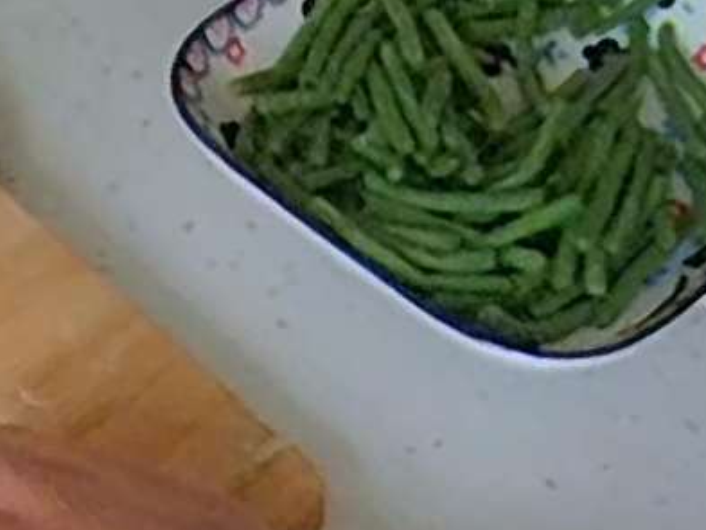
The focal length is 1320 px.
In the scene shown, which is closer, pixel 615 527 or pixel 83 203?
pixel 615 527

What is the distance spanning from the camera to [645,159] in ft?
1.355

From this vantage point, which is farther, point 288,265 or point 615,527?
point 288,265

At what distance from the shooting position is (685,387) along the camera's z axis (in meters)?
0.391

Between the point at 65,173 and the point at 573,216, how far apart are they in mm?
168

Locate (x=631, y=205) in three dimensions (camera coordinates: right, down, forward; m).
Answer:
(0.082, -0.017, 0.397)

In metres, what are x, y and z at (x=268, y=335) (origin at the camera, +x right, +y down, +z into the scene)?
(-0.026, 0.021, 0.401)

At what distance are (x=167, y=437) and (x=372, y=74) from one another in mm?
145

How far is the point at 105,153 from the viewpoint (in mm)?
443

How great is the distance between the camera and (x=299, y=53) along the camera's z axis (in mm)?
435

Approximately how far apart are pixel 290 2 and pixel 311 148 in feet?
0.221

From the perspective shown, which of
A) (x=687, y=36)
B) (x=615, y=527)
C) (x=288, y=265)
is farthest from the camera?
(x=687, y=36)

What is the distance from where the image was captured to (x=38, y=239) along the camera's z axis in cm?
39.5

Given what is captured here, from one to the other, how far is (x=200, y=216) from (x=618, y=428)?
0.484 feet

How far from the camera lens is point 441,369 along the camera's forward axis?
1.277 feet

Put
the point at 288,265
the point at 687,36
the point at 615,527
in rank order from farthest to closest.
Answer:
the point at 687,36 > the point at 288,265 > the point at 615,527

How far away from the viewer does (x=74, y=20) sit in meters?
0.487

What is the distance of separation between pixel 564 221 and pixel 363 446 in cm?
8.6

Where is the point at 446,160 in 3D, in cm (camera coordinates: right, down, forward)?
(2.7, -3.0, 39.0)

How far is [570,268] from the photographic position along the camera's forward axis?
381mm

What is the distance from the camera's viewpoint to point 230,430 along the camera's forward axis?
0.350m

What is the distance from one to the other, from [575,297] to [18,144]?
194mm
